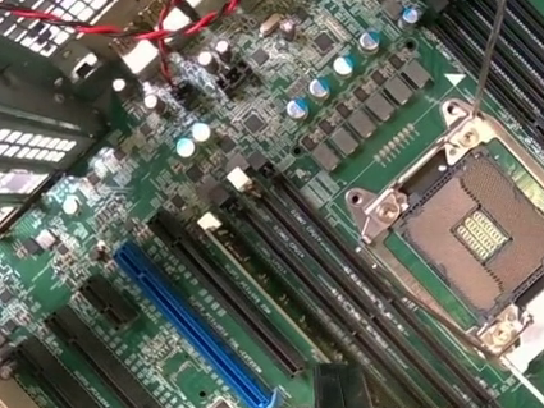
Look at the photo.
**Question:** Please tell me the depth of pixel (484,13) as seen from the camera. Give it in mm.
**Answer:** roughly 204 millimetres

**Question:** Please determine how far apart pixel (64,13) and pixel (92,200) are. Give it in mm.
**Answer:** roughly 84 millimetres

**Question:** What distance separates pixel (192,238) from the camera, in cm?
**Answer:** roughly 22.1 centimetres

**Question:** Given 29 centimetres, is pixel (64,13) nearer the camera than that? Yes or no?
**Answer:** yes

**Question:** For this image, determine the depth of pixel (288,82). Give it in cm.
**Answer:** roughly 21.7 centimetres

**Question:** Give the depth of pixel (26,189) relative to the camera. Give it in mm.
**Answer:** roughly 218 millimetres

